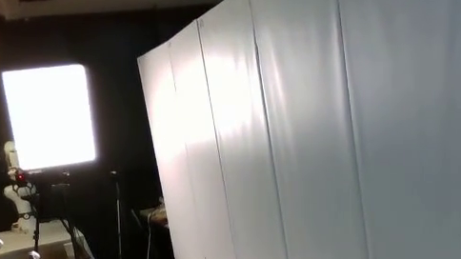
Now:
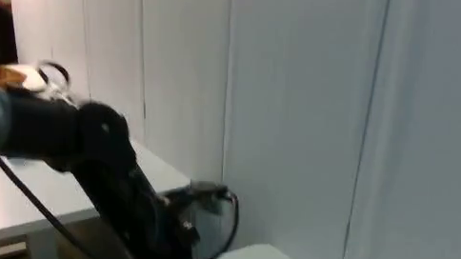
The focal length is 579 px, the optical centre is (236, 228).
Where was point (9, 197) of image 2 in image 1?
out of view
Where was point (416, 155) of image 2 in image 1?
out of view
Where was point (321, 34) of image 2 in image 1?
out of view
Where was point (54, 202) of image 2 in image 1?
out of view
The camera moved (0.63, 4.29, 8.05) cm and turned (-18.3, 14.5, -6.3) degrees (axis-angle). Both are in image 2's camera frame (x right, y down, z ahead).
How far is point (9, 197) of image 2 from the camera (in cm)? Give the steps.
In image 1: out of view, so can't triangulate
Estimated depth ≈ 126.7 cm
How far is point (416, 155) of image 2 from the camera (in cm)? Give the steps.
In image 1: out of view, so can't triangulate
Estimated depth ≈ 79.8 cm
